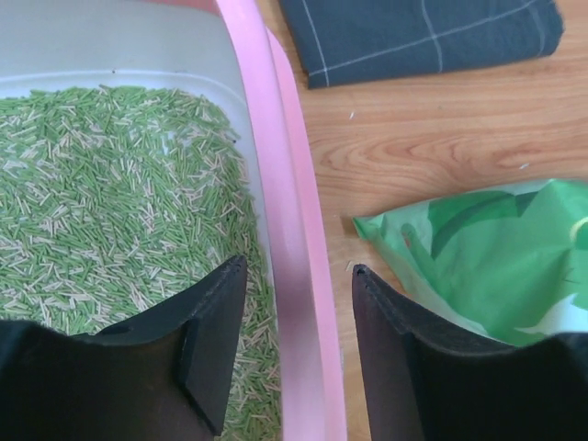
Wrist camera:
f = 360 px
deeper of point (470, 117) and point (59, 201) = point (470, 117)
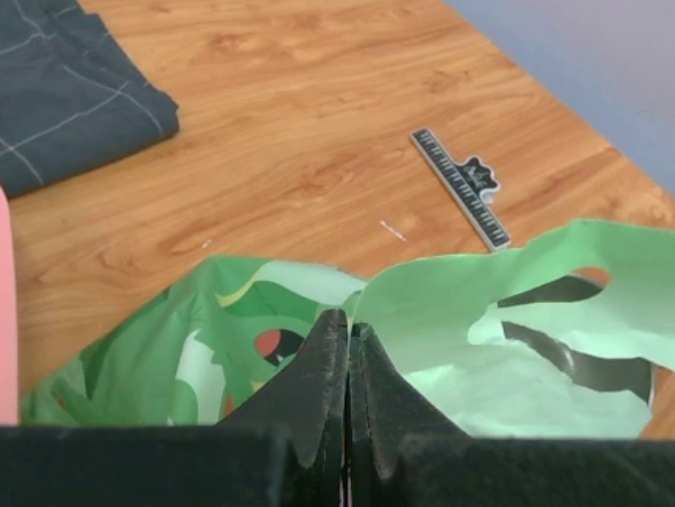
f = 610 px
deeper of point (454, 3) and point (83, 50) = point (454, 3)
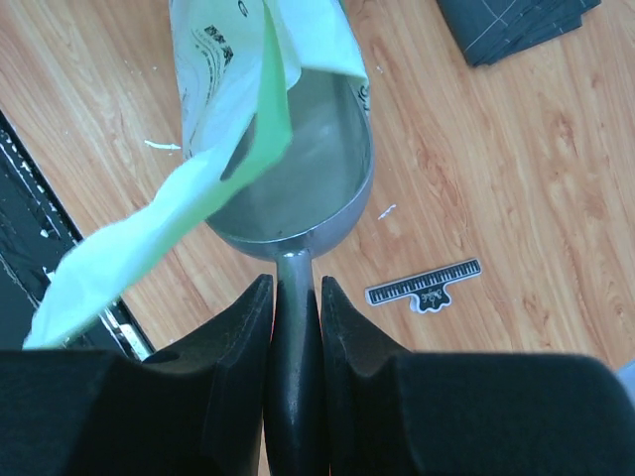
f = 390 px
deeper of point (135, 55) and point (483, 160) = point (483, 160)
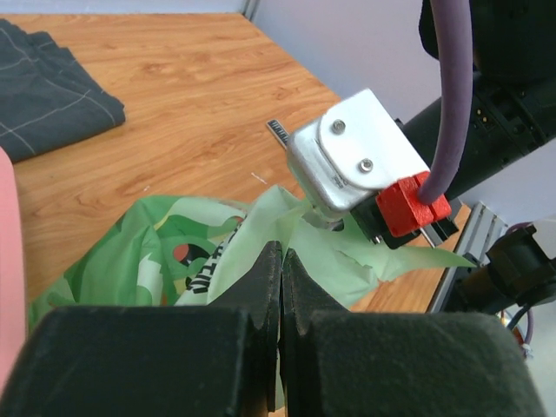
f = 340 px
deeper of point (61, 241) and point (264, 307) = point (61, 241)
